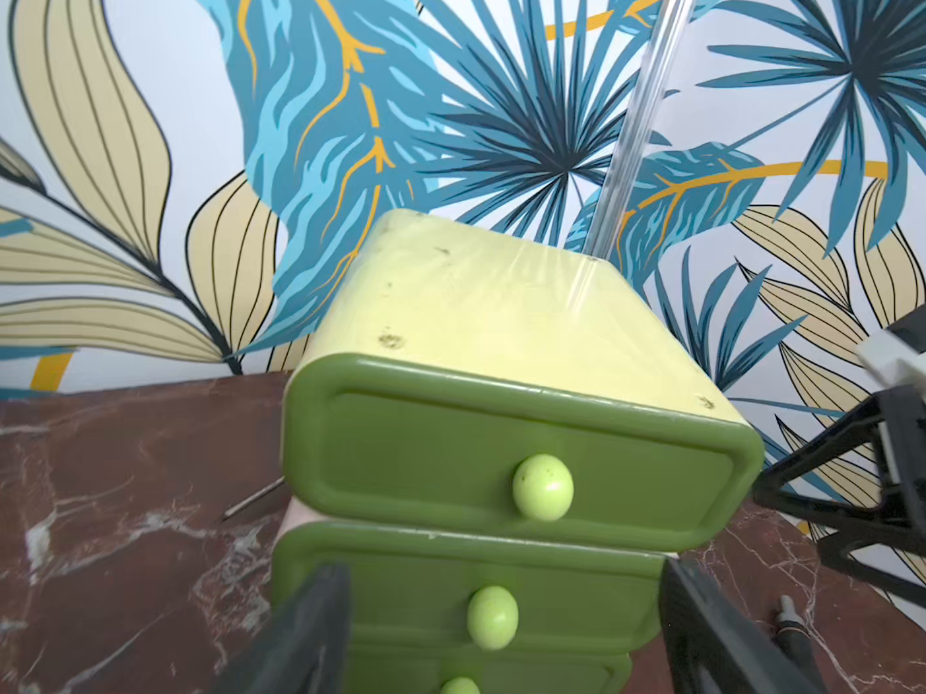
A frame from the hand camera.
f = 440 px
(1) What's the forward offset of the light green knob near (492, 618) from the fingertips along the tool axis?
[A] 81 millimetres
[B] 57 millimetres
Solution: B
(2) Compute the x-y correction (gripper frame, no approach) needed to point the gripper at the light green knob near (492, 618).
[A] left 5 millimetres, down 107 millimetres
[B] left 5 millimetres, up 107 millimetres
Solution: A
